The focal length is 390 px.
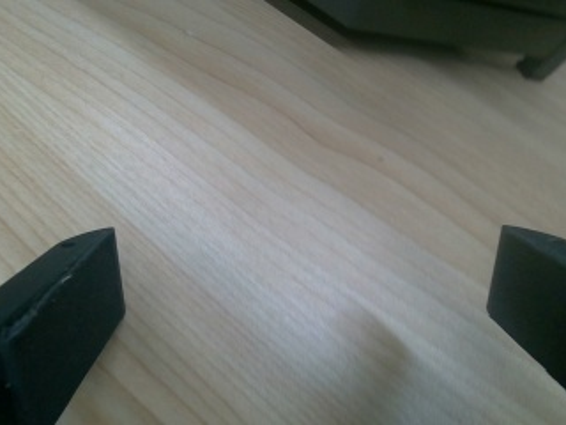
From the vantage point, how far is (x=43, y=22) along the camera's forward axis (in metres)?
0.158

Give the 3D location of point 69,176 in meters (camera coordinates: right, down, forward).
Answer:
(-0.072, -0.012, 0.127)

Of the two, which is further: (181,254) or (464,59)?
(464,59)

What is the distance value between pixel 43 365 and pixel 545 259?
9.4 centimetres

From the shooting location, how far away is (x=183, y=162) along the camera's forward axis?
14.3 cm

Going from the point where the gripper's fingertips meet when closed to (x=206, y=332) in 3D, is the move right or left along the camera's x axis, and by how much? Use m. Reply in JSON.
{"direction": "left", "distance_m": 0.028}

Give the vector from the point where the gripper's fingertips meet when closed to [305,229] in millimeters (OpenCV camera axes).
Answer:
(4, 0, 30)

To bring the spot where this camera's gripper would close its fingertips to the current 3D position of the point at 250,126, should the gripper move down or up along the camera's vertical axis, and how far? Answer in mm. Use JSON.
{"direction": "up", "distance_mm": 42}

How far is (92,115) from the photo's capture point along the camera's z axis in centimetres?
14.2

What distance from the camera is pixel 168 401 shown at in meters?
0.103

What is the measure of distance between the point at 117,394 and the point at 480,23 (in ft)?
0.742

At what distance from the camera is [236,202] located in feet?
0.460

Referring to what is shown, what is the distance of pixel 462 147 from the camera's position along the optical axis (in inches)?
7.55

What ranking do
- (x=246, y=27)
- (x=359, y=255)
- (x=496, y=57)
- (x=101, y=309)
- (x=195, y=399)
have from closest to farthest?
(x=101, y=309)
(x=195, y=399)
(x=359, y=255)
(x=246, y=27)
(x=496, y=57)

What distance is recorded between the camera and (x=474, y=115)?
8.20 inches

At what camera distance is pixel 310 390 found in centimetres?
11.5

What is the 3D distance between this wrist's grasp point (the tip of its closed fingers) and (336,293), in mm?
33

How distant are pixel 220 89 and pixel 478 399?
0.499ft

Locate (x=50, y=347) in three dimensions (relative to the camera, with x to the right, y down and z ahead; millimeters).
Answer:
(-39, 23, 62)

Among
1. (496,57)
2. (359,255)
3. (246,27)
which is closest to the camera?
(359,255)

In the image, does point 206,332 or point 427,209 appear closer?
point 206,332

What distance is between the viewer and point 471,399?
0.128 meters

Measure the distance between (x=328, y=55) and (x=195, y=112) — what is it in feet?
0.274

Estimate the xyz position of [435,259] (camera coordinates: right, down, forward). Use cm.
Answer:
(6.0, 1.8, 15.3)

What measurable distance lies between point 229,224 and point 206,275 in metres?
0.021

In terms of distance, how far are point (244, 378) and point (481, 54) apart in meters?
0.239

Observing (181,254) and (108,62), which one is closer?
(181,254)
